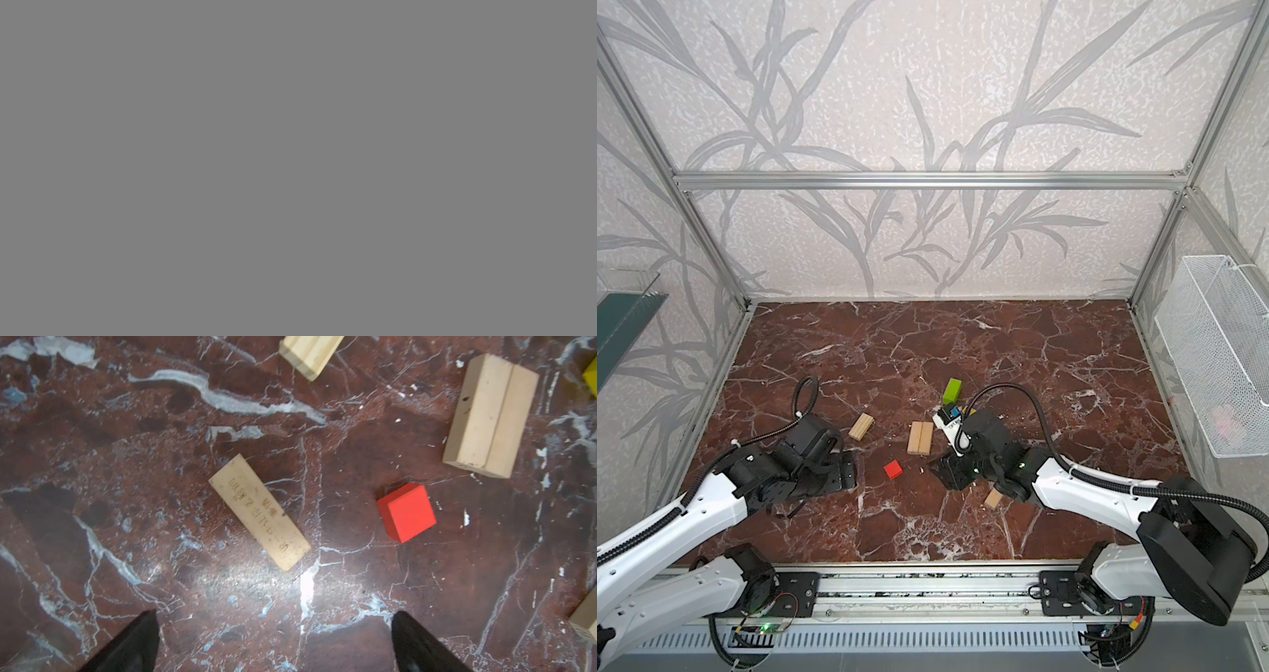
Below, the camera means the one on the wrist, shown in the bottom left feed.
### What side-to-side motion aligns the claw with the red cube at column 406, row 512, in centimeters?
I need to move sideways to line up with the red cube at column 406, row 512, and the move is 9.3 centimeters to the right.

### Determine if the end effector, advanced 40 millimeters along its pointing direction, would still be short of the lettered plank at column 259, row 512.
yes

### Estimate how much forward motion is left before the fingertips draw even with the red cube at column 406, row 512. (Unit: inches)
Along the gripper's pointing direction, the red cube at column 406, row 512 lies ahead of the fingertips by 3.4 inches.

